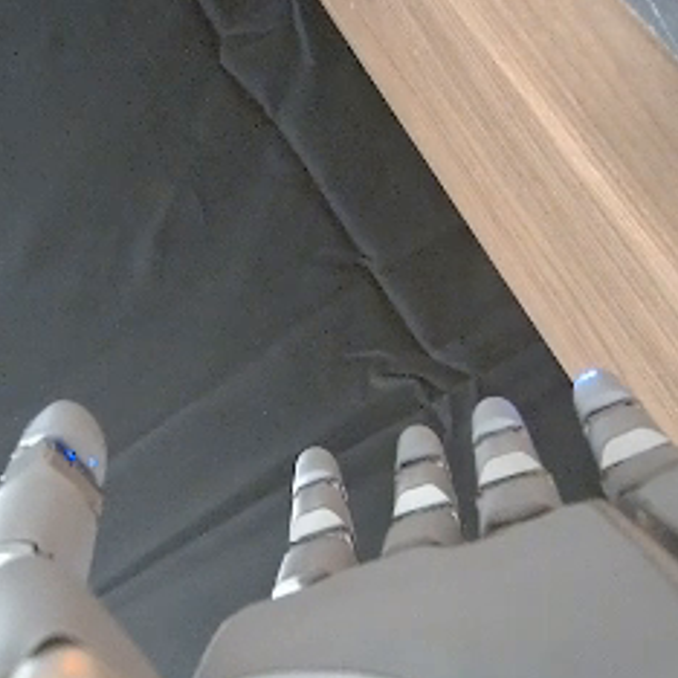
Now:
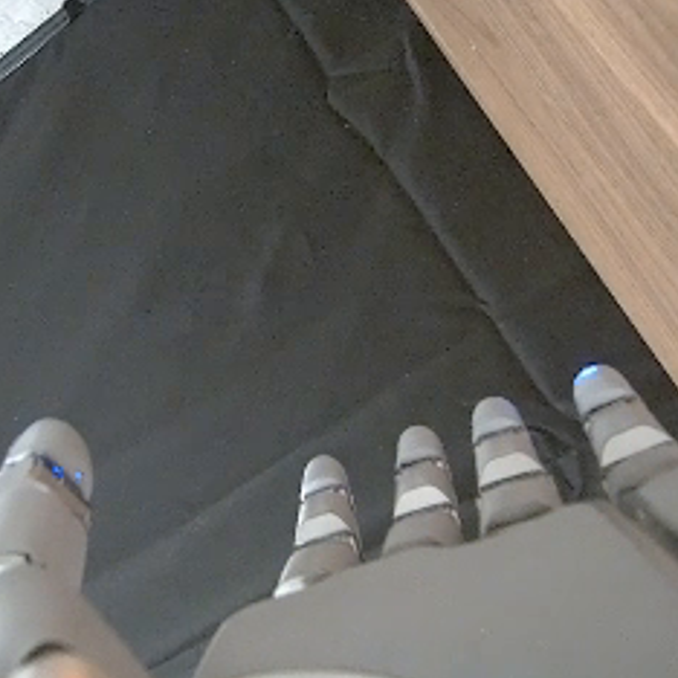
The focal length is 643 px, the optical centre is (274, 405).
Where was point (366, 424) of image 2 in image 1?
[254, 381]
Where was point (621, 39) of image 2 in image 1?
out of view
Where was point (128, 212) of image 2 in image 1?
[16, 174]
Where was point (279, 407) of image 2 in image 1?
[169, 365]
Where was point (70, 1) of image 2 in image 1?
out of view
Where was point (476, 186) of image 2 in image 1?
[360, 145]
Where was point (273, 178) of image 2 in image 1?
[164, 137]
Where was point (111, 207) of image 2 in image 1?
out of view
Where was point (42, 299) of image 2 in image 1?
out of view
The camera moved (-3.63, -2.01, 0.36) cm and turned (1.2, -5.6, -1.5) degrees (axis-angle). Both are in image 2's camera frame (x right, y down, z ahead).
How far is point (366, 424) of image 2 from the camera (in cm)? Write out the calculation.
Same point in image 1: (254, 381)
Lens distortion: small
With the camera's turn undone = (254, 381) rotated by (-1.2, 5.6, 1.5) degrees = (317, 395)
Parallax in x = 317 - 366 = -49 px
Pixels from centre = 317 - 274 = 43 px
Depth = (focal length * move right - pixels from centre * move ahead) / parallax = (643 * (-3.63) - 43 * 0.36) / (-49) = (-2334.09 - 15.48) / (-49) = -2349.57 / (-49) = 48.0 cm
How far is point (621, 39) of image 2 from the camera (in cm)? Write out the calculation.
Same point in image 1: out of view, so can't triangulate
Depth: about 31.5 cm
